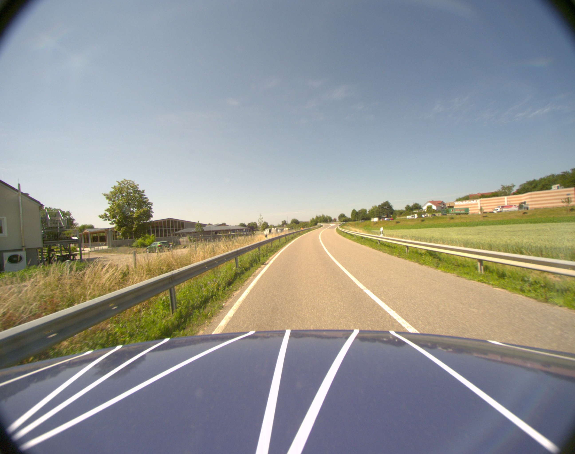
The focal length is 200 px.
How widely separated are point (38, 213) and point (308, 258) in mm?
25169

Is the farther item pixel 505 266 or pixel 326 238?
pixel 326 238

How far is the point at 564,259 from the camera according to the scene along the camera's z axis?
9725mm

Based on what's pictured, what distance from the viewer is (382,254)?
443 inches

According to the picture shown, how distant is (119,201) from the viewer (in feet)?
137

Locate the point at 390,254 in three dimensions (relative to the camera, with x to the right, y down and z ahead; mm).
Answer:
(5419, 1327, 10712)

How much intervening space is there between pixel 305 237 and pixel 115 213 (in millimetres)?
39736

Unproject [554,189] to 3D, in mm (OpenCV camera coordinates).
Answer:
(95031, -14209, 72070)

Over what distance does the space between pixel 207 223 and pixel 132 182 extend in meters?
31.6

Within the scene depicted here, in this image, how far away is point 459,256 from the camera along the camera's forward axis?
6555 mm

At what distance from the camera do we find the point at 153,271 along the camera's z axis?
8.44m

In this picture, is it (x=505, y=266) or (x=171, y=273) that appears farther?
(x=171, y=273)

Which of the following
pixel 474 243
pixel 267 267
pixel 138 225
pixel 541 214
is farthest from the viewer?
pixel 541 214

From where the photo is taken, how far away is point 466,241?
16271mm

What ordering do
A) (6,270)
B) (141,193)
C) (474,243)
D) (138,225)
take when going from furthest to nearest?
(141,193), (138,225), (6,270), (474,243)

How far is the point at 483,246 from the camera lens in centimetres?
1451

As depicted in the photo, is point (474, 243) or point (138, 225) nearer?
point (474, 243)

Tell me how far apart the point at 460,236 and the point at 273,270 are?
21.3 metres

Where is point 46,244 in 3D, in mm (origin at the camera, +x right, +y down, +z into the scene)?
(-23138, 1482, 19248)

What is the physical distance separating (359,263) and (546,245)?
460 inches

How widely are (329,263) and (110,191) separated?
173 ft

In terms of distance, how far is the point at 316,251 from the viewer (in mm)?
13034

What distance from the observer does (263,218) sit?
35.4 metres
